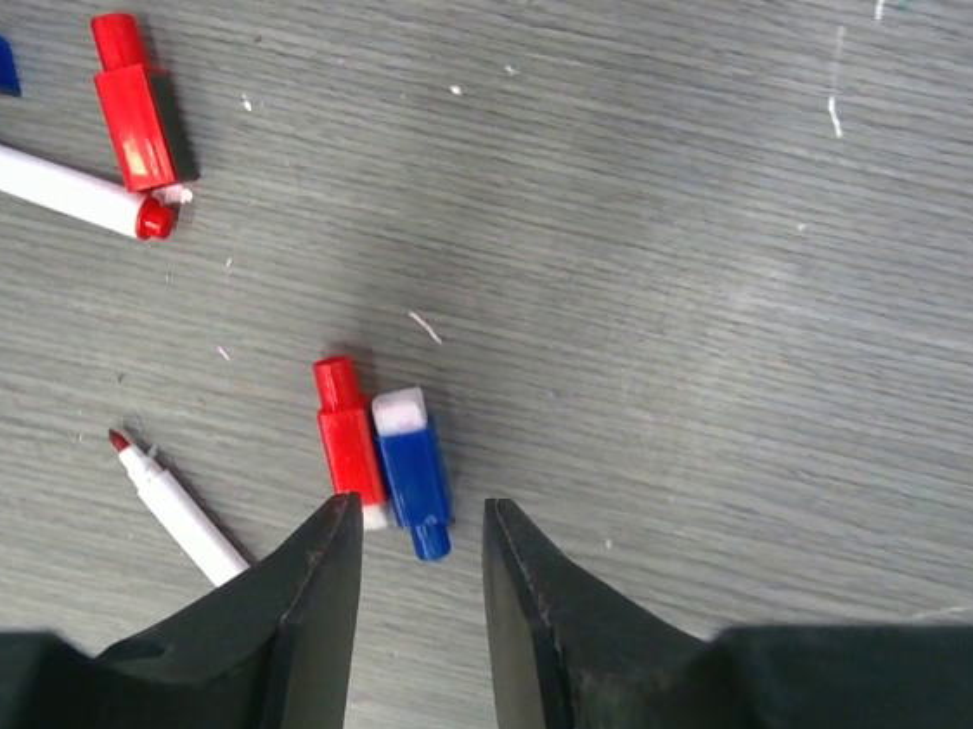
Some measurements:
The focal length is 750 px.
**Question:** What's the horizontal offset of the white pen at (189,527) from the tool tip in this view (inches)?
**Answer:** About 2.3 in left, I think.

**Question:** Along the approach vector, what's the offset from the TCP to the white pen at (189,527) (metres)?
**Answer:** About 0.018 m, forward only.

